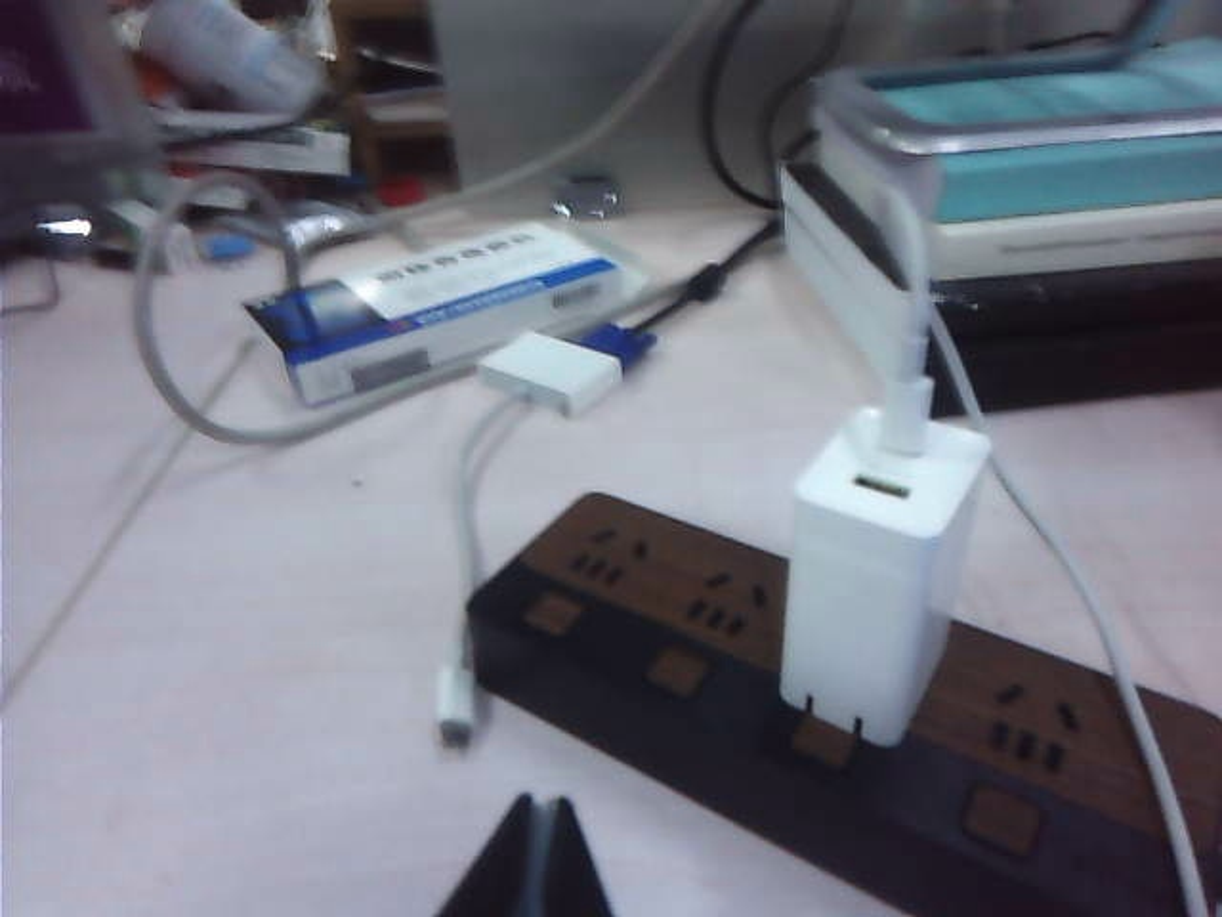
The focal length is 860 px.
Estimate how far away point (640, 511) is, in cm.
29.5
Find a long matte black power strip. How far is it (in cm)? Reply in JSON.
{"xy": [726, 688], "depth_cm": 23.1}
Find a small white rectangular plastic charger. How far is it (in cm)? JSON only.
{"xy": [881, 572], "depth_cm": 18.7}
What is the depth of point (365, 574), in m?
0.32
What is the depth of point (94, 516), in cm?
36.1
